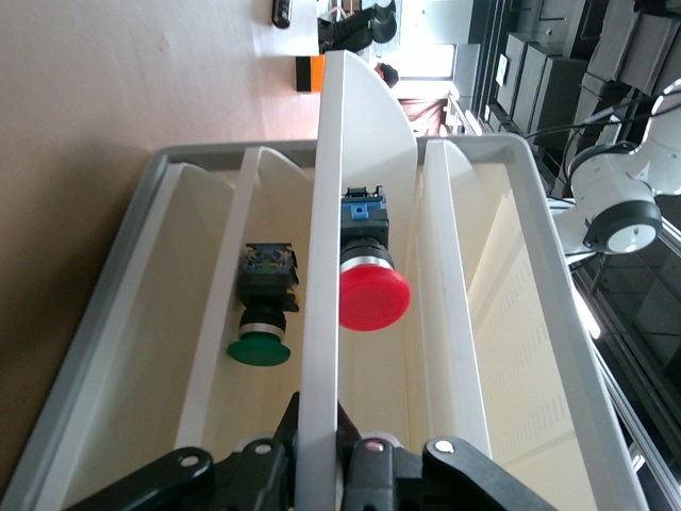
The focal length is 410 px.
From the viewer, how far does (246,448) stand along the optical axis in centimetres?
12.0

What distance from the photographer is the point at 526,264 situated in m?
0.28

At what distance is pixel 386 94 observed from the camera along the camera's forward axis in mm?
261

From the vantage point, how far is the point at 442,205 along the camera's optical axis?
0.852 feet

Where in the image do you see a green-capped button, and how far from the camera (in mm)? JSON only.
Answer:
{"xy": [261, 345], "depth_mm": 244}

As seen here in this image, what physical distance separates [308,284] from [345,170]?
0.13 metres

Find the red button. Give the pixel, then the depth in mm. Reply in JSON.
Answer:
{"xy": [372, 297], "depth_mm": 195}

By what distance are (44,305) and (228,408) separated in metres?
0.11

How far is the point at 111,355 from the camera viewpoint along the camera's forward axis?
23.7cm

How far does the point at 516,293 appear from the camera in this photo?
29.6cm

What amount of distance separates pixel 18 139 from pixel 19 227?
42mm

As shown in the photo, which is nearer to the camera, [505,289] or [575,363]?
[575,363]

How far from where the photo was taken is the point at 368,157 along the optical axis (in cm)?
27.7

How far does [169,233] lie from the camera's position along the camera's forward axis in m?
0.29

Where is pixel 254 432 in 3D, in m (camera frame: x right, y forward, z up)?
(-0.059, 0.274, -0.115)

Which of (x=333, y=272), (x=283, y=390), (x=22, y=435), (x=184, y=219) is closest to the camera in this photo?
(x=333, y=272)

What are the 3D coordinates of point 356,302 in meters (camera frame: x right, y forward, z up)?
(0.006, 0.195, -0.020)

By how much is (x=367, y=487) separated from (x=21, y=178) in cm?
21.5

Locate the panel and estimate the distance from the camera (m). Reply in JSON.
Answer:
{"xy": [324, 213], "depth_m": 0.181}

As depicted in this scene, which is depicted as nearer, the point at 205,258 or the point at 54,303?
the point at 54,303
